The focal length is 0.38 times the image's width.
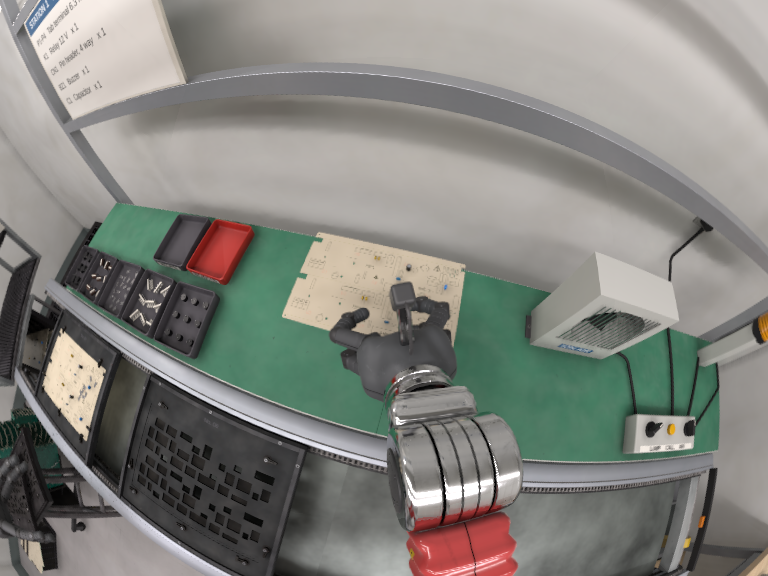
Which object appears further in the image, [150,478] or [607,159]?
[150,478]

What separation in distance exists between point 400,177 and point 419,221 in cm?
13.6

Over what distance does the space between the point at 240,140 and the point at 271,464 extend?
0.645 metres

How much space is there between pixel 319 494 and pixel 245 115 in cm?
72.8

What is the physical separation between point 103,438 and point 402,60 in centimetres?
95.7

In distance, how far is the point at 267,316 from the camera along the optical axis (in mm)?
449

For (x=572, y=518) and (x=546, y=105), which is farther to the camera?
(x=572, y=518)

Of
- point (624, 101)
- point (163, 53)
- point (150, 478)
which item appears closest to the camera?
point (163, 53)

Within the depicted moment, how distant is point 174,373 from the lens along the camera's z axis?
410 millimetres

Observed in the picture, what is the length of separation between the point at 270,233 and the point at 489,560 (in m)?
0.562

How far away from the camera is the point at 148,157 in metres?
0.642

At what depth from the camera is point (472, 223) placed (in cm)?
62.9

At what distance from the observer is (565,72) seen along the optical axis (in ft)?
0.917

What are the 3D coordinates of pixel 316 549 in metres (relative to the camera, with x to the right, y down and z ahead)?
(-0.114, 0.442, 0.348)

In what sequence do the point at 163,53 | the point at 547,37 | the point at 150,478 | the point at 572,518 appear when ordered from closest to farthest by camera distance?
1. the point at 163,53
2. the point at 547,37
3. the point at 150,478
4. the point at 572,518

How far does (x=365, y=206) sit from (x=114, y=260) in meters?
0.640

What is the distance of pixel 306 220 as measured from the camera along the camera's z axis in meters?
0.781

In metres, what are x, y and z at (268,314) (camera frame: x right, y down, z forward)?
(-0.188, 0.043, 0.451)

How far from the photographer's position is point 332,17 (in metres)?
0.294

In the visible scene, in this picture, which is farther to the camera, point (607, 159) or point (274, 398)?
point (274, 398)

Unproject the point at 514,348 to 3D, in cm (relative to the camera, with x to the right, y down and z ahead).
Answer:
(20.9, 9.7, 43.2)

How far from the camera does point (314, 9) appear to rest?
0.282 metres

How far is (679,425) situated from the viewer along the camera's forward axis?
1.034 ft
